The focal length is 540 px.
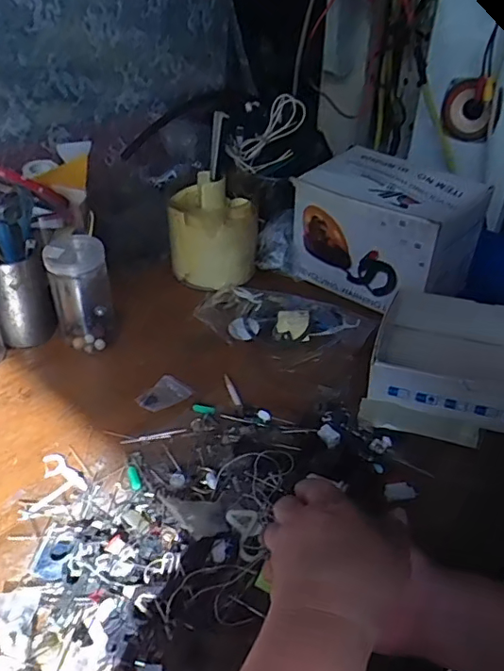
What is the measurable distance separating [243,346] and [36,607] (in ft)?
1.141

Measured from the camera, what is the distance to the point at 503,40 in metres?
0.619

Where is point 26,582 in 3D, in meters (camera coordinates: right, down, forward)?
(-0.174, 0.191, 0.410)

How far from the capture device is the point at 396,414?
55.8 centimetres

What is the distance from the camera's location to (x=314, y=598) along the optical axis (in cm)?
24.7

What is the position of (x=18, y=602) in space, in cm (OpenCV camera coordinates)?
(-17.1, 19.6, 38.9)

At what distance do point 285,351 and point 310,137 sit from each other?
326mm

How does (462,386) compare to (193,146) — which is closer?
(462,386)

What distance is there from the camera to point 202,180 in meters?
0.740

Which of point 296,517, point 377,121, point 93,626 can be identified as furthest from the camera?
point 377,121

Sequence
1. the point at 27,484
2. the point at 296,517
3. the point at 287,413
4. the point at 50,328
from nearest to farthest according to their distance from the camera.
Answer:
the point at 296,517 < the point at 27,484 < the point at 287,413 < the point at 50,328

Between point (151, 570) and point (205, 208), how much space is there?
1.435 feet

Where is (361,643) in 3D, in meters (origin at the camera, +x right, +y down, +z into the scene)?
(0.049, 0.136, 0.236)

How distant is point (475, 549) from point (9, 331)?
21.43 inches

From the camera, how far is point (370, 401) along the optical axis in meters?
0.572

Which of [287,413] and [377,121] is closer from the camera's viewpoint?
[287,413]

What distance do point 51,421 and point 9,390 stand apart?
7.3 cm

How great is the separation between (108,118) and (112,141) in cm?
3.3

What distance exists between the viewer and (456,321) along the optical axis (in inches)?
25.71

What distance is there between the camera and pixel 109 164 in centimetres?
82.2

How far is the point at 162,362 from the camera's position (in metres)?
0.630

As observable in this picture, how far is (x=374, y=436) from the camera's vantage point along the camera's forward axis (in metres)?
0.534

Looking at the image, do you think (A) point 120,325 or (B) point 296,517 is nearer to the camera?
(B) point 296,517
